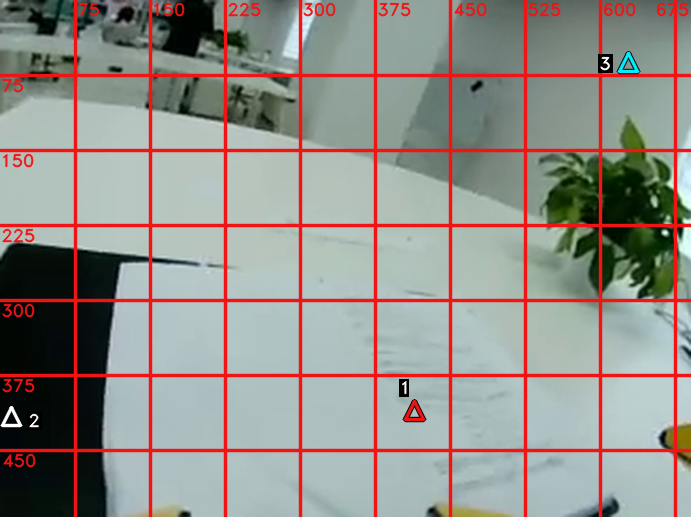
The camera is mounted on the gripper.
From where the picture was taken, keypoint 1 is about 31 cm away.
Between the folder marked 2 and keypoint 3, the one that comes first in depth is the folder marked 2.
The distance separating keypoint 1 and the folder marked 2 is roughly 27 cm.
